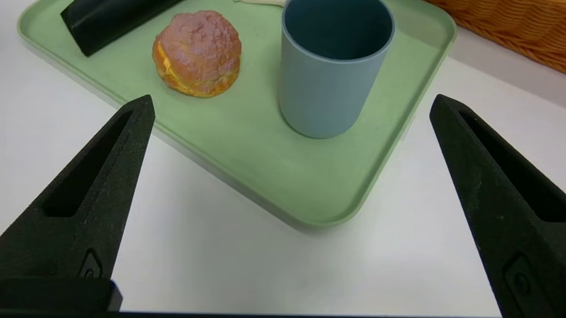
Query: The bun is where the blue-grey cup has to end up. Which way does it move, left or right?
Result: left
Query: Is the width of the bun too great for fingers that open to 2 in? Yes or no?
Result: yes
